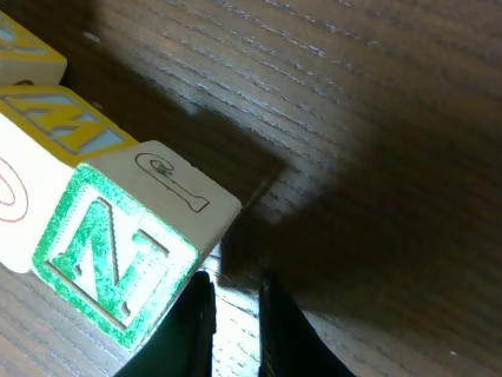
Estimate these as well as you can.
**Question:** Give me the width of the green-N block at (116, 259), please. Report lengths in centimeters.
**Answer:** around 2.9 centimeters

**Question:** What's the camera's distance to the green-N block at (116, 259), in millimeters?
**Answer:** around 73 millimeters

